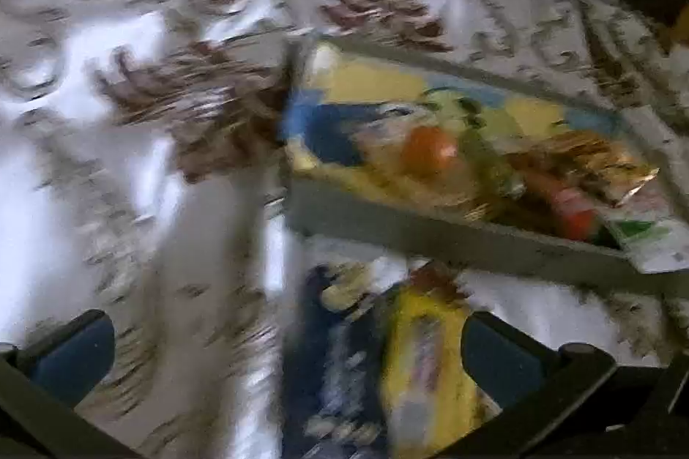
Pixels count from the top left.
<question>How wide should I open the fingers to get around the orange round candy near (430, 150), in inches?</question>
<answer>1.4 in</answer>
<question>What's the z-distance of the bedspread near (15, 121) from the camera, in inches?</question>
<answer>9.9 in</answer>
<question>Depth of the orange round candy near (430, 150) from the viewer, in inches?</question>
<answer>13.8 in</answer>
